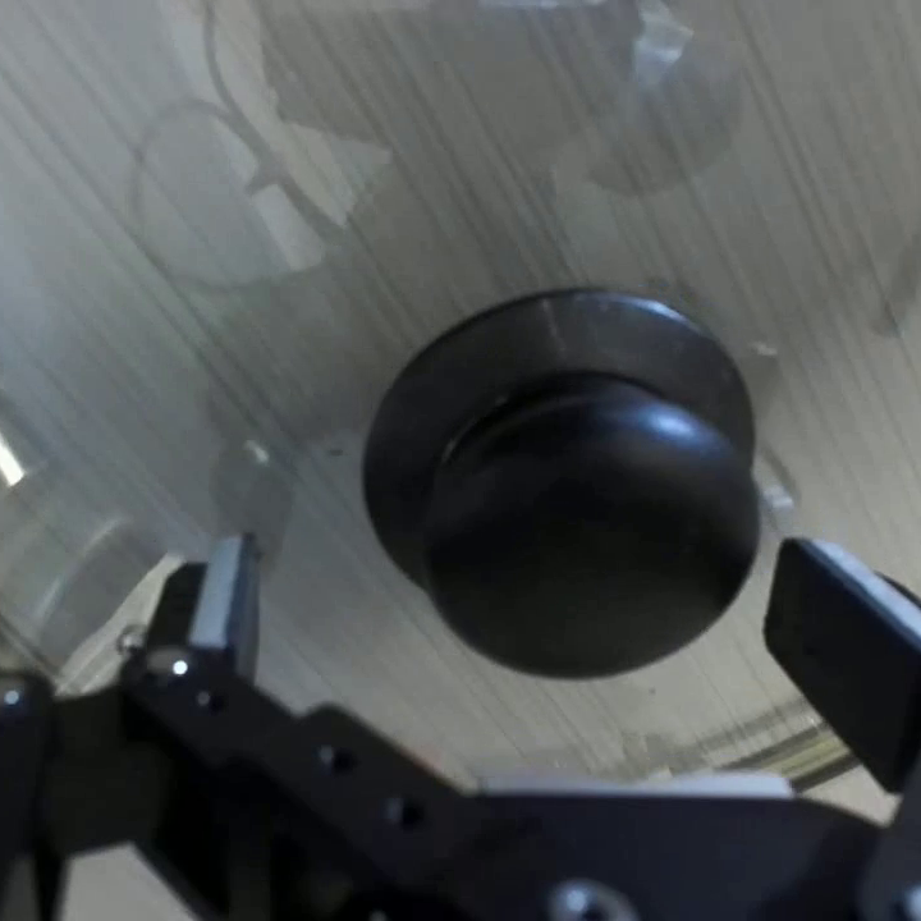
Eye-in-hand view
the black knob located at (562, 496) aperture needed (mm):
64
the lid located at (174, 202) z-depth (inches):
6.2
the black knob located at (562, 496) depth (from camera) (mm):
143
